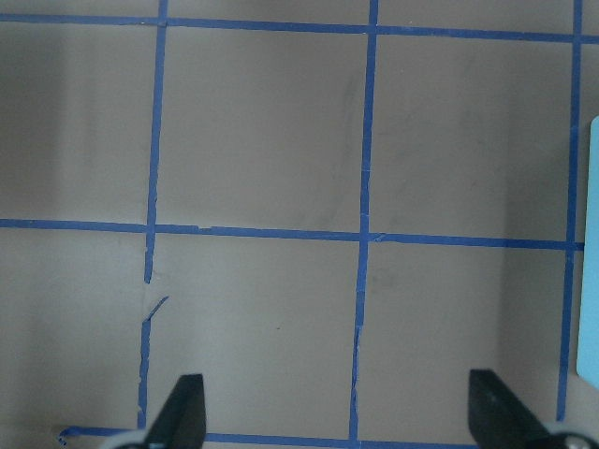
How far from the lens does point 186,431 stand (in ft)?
0.402

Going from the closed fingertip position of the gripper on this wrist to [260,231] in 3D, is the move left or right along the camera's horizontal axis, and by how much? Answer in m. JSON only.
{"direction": "left", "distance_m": 0.062}

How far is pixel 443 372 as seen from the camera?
1.636 ft

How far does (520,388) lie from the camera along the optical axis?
49.8cm

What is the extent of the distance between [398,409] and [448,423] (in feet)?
0.199

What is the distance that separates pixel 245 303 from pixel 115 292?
0.497ft

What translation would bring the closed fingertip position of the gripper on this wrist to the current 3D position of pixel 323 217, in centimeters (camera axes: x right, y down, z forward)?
(1.0, -6.5, 33.9)

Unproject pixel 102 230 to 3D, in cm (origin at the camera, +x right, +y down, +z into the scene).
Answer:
(-23.5, 1.1, 50.0)

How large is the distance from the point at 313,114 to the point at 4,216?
0.378 metres

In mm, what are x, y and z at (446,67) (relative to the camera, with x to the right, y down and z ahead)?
(163, -177, 497)

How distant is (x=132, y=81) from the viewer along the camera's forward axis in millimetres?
499

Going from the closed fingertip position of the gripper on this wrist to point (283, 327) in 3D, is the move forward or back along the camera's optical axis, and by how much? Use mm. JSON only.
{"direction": "forward", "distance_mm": 340}

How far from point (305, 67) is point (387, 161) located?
0.471 feet

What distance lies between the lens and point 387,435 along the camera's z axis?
0.499m

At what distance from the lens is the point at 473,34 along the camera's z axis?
0.496 meters

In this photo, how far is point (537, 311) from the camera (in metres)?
0.498

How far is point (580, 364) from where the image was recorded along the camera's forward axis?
48.9cm

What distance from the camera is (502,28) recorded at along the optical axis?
0.496 m

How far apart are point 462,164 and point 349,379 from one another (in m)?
0.280

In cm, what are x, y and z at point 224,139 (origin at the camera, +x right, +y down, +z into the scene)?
(-9.3, -9.4, 49.9)

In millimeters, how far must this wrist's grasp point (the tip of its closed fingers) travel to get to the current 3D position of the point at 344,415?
379

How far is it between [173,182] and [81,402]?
0.911 ft
